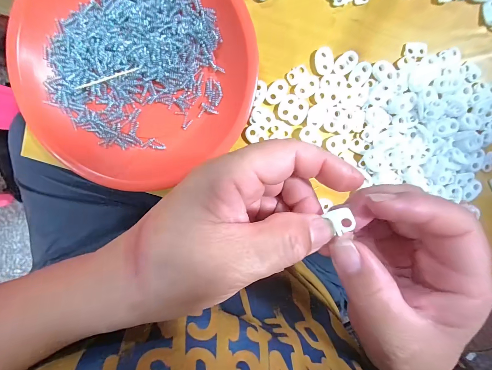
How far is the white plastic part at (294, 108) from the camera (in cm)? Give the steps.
Opposite edges: (279, 103), (306, 116)
True size ≈ 2.7 cm
Size in the image = √((306 - 279)² + (116 - 103)²) = 30 px
Focal length ≈ 250 px
Depth = focal length · true size / size in the image = 250 · 2.7 / 30 = 22.5 cm
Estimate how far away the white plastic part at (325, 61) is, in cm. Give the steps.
Opposite edges: (323, 46), (323, 75)
True size ≈ 2.5 cm
Size in the image = 75 - 46 = 29 px
Depth = focal length · true size / size in the image = 250 · 2.5 / 29 = 21.6 cm
